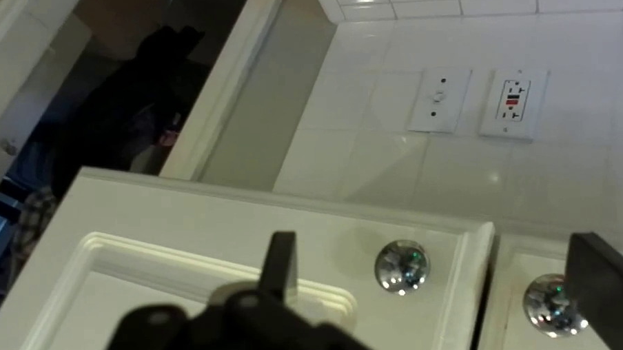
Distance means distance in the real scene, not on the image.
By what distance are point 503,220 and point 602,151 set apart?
14.9 cm

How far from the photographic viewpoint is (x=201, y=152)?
2.928ft

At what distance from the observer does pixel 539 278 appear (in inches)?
9.84

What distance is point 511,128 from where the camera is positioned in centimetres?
67.0

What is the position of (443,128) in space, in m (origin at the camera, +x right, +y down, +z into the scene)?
(0.189, -0.067, 0.717)

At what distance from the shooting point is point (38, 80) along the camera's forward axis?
307.3 cm

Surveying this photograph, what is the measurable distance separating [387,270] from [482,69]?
553 mm

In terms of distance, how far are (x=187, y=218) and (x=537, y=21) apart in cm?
62.3

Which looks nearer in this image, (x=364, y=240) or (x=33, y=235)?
(x=364, y=240)

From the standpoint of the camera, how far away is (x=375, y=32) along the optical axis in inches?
34.49

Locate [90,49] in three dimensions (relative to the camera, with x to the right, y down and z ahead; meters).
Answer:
(-1.423, -0.812, 3.384)

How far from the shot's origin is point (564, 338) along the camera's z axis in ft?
0.786

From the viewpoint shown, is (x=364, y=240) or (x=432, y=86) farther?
(x=432, y=86)

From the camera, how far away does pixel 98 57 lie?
3382 mm

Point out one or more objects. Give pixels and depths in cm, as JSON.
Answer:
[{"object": "handle", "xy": [403, 267], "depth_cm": 27.2}]

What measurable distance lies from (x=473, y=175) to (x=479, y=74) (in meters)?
0.168

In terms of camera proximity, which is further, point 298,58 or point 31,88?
point 31,88

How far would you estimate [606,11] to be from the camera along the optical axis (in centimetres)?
71.0
